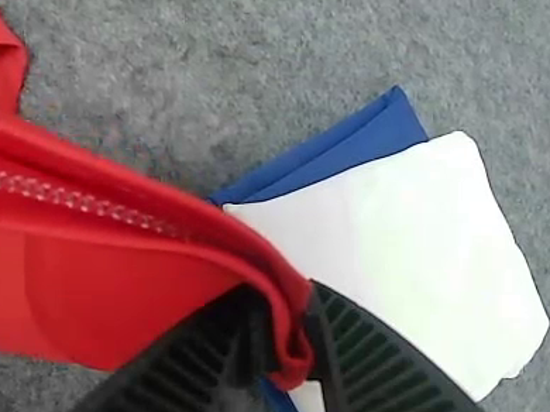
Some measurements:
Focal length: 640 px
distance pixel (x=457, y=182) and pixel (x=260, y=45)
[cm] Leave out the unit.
11.3
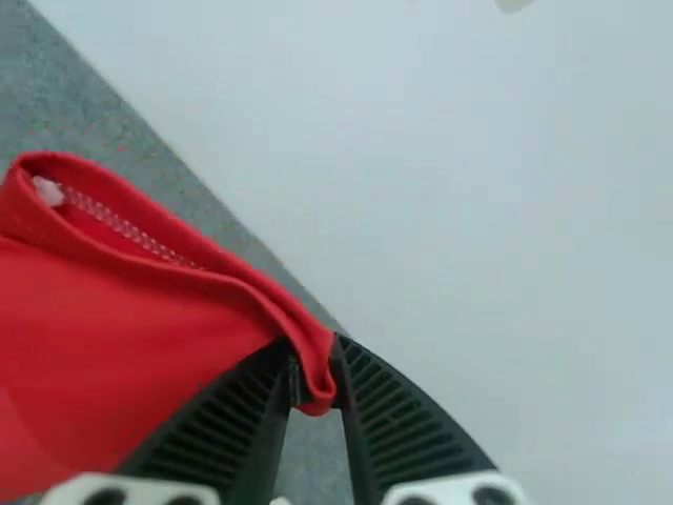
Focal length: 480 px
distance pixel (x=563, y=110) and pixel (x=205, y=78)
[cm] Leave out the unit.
31.9
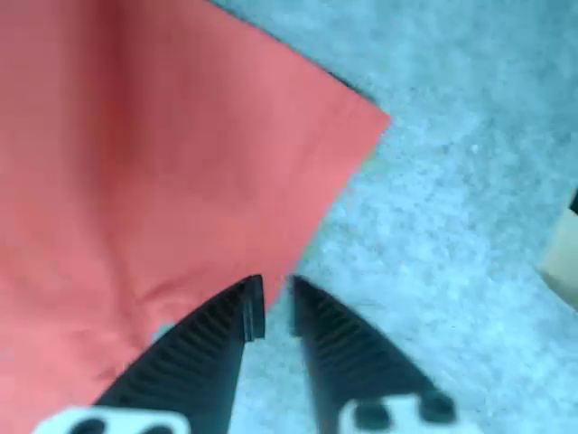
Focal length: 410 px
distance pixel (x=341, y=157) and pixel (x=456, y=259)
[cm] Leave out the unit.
6.3
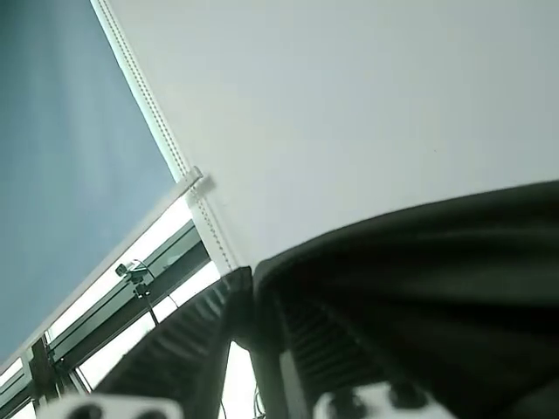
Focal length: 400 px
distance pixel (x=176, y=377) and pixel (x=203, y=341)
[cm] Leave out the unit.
1.2
